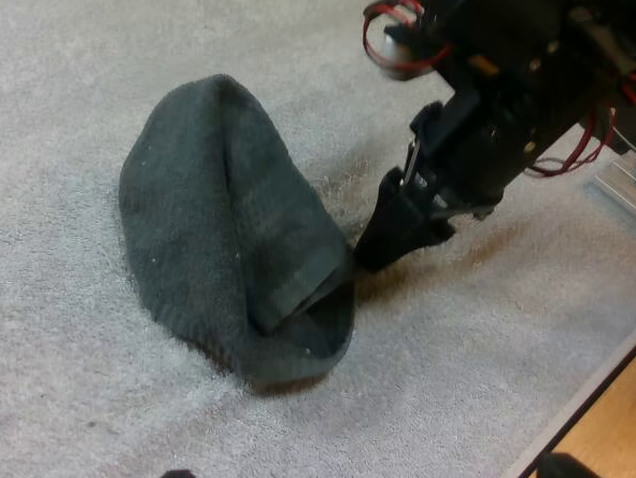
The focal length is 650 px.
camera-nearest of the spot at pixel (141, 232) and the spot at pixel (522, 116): the spot at pixel (522, 116)
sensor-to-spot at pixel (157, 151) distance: 42.1 centimeters
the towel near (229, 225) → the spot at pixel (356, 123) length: 22.9 centimeters
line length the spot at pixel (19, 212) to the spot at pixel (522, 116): 32.1 centimeters
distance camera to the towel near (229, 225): 39.7 centimeters
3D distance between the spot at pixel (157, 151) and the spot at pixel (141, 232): 5.2 centimeters
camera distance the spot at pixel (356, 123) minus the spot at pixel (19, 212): 14.6 centimeters
